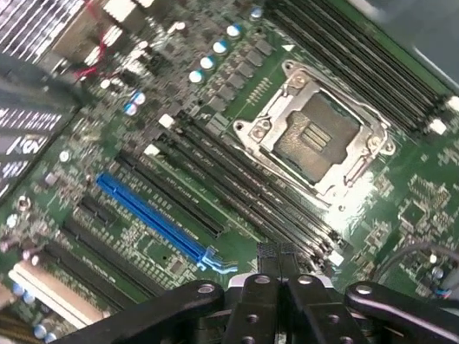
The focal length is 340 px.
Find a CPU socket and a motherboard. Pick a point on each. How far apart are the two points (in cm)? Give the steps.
CPU socket: pixel (313, 135), depth ≈ 24.6 cm
Motherboard: pixel (250, 114), depth ≈ 24.5 cm
Difference in the image plane ≈ 4.8 cm
Depth difference = 24.6 - 24.5 = 0.1 cm
Total distance = √(difference in the image plane² + depth difference²) = √(4.8² + 0.1²) = 4.8 cm
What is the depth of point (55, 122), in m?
0.225
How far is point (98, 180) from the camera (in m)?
0.231
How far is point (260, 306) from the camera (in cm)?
8.9
